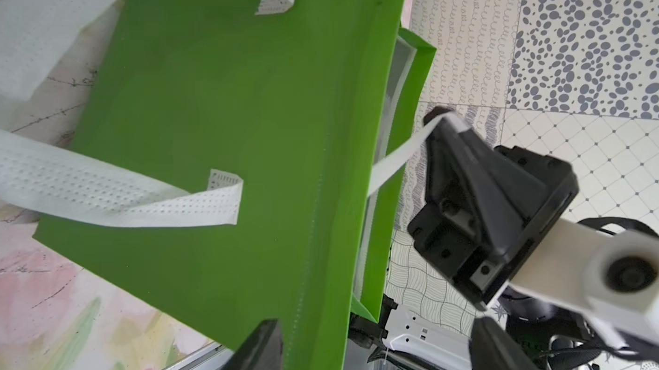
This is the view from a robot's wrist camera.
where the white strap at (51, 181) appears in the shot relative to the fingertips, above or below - Above.
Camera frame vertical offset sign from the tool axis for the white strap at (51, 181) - Up.
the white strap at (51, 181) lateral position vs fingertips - 128 mm left.
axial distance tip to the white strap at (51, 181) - 45 mm.
